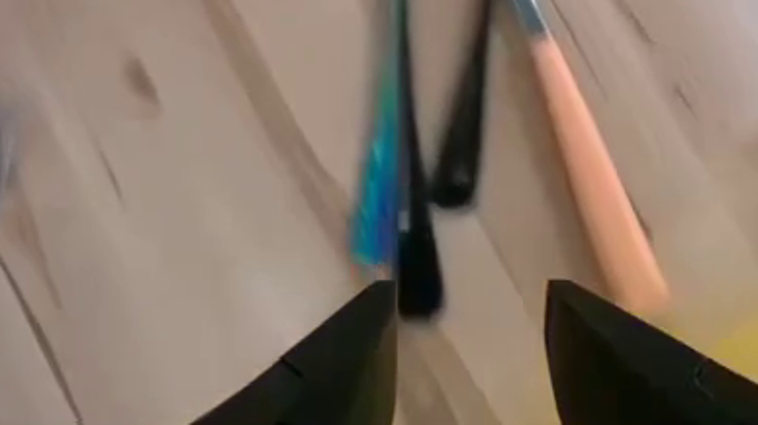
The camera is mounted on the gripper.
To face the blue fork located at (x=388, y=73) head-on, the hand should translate 1.0 in to the left and 0.6 in up.
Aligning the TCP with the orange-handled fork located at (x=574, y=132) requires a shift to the right.
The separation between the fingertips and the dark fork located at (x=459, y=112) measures 6.2 in.
